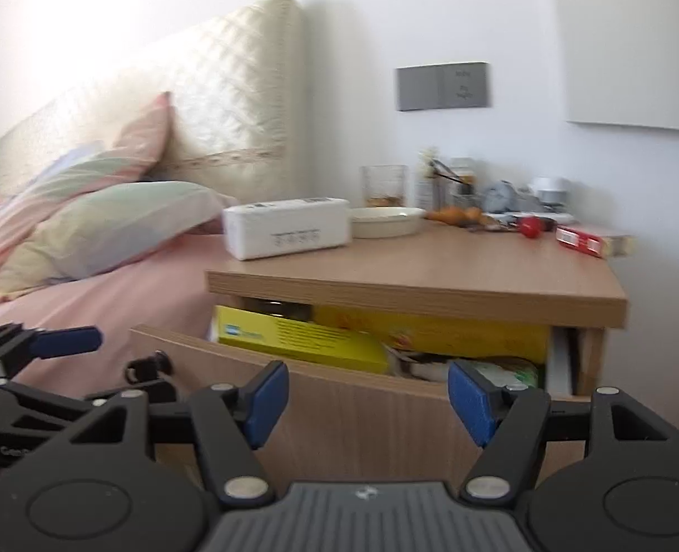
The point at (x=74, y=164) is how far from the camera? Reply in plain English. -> It's 617 mm away.
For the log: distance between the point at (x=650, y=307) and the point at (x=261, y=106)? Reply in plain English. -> Close to 816 mm.
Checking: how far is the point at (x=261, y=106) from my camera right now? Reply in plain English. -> The camera is 714 mm from the point at (x=261, y=106).
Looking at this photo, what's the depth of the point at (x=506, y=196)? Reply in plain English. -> It's 607 mm away.
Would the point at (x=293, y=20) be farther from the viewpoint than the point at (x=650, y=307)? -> Yes
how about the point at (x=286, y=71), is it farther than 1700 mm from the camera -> No
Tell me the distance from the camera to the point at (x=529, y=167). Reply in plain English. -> About 652 mm.
